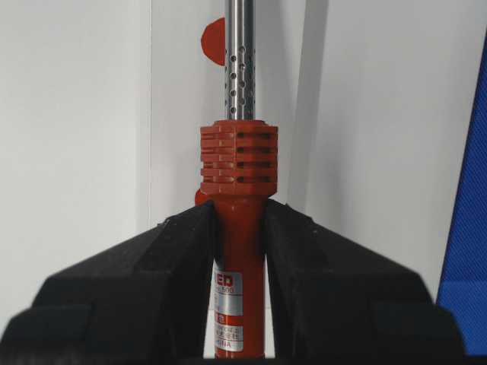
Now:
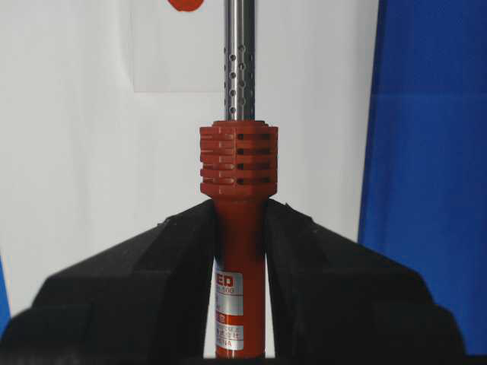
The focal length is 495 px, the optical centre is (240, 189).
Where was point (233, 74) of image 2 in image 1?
moved
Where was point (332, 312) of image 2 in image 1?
on the gripper
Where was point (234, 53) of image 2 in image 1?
moved
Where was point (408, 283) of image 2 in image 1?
on the gripper
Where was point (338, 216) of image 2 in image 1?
out of view
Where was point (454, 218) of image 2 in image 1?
out of view
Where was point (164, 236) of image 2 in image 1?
on the gripper
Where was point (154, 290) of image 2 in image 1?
on the gripper
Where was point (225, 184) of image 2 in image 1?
moved
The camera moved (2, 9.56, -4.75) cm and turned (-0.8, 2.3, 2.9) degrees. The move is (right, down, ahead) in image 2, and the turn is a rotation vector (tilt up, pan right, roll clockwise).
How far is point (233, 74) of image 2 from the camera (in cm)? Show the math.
Same point in image 1: it moved, so can't triangulate
Depth ≈ 14.9 cm
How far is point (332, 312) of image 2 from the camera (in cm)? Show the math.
Same point in image 1: it moves with the camera, so can't triangulate
Depth ≈ 7.5 cm
